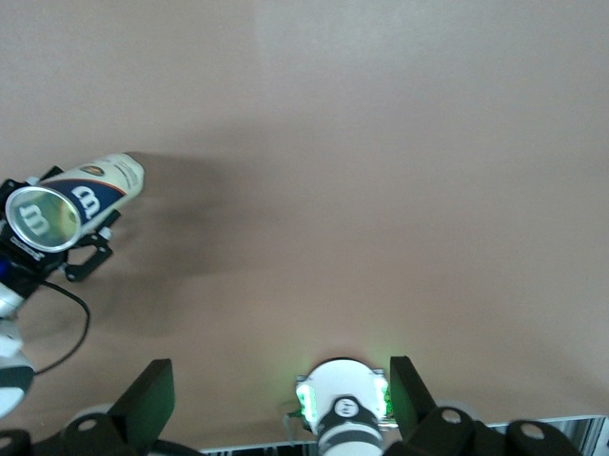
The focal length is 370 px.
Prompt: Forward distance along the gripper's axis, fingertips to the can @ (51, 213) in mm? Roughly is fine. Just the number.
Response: 283

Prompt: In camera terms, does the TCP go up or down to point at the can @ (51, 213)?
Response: up

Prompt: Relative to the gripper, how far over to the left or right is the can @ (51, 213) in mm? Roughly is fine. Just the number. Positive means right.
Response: -292

